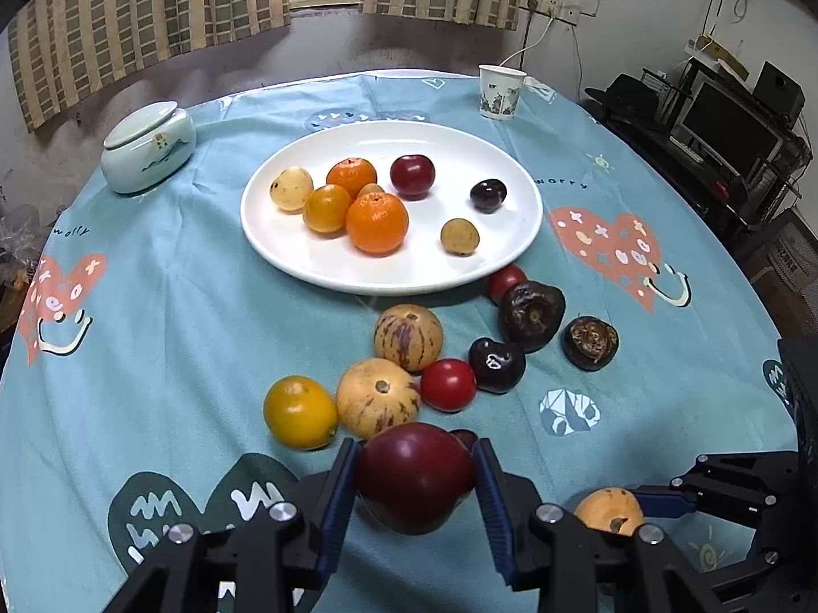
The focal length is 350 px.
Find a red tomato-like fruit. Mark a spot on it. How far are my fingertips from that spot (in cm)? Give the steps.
Where the fingertips would meet: pixel (414, 448), depth ≈ 13.1 cm
Red tomato-like fruit: pixel (448, 382), depth ≈ 19.0 cm
Ahead = object depth − fingertip depth = 19.0 − 13.1 = 5.9 cm
Right of the fingertips ≈ 1.8 cm
Down from the fingertips ≈ -2.1 cm
Distance = √(ahead² + right² + down²) = √(5.9² + 1.8² + (-2.1)²) = 6.5 cm
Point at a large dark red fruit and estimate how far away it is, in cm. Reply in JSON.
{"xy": [413, 472], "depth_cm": 10.2}
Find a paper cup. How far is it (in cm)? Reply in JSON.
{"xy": [501, 84], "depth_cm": 37.5}
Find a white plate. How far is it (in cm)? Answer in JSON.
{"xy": [463, 159], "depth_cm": 31.9}
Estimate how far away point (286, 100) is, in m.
0.410
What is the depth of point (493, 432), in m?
0.201
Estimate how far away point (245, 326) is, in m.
0.220
